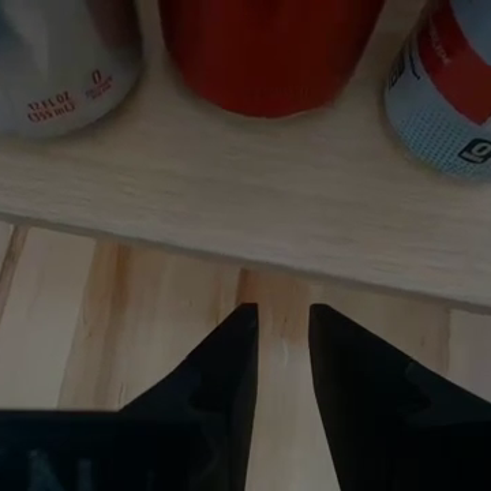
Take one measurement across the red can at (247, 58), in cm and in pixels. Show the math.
Real size ≈ 5.3 cm
Edge pixels: (172, 58), (359, 58)
Apparent size = 359 - 172 = 187 px
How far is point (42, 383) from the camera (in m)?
0.253
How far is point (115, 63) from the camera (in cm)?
11.7
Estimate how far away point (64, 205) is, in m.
0.136
